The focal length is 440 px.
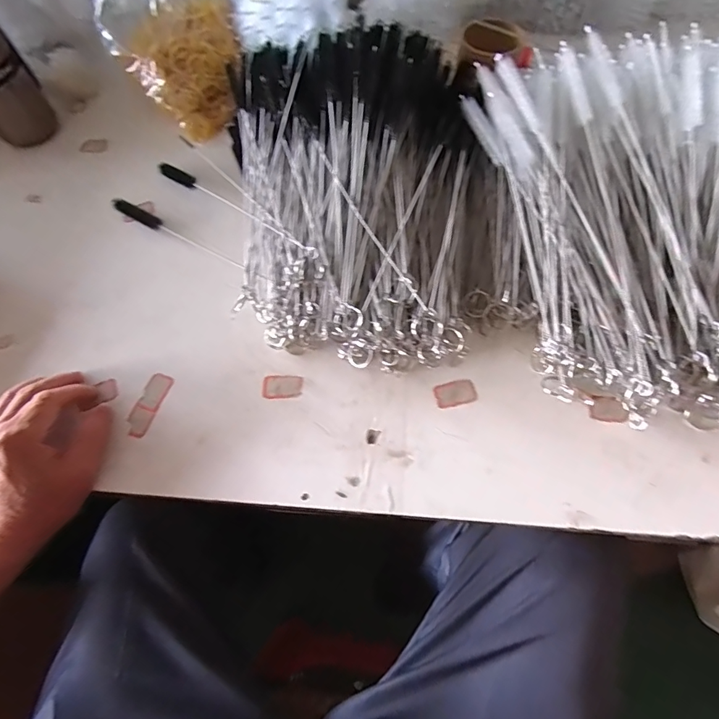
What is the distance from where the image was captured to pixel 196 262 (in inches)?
18.96

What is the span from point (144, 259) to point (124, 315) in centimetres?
6.8

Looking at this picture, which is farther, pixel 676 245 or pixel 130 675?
pixel 130 675

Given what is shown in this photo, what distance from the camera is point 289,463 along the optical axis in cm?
37.4

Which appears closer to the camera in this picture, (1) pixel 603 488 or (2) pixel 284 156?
(1) pixel 603 488

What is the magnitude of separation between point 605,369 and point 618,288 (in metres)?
0.073

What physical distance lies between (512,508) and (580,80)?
15.37 inches

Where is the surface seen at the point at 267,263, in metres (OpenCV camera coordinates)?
(-0.088, -0.091, 0.420)

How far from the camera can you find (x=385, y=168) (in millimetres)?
418

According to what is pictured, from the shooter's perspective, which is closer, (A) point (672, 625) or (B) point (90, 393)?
(B) point (90, 393)

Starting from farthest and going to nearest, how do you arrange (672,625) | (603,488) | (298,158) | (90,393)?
(672,625) > (298,158) > (90,393) > (603,488)

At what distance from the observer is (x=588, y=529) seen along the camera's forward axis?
33.9cm

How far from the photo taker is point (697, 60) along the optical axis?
1.305 ft

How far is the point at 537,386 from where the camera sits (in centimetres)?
39.0

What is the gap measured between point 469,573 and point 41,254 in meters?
0.614

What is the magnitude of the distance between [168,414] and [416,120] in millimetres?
367

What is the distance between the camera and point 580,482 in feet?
1.168

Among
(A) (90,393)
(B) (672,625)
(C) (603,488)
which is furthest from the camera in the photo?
(B) (672,625)

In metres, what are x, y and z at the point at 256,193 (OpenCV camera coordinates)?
(-0.104, -0.167, 0.446)

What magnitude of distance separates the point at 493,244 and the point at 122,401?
0.381m

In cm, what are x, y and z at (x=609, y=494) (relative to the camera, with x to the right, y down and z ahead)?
(19.9, 10.7, 35.1)

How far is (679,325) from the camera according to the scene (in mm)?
365

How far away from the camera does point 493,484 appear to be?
0.358 metres
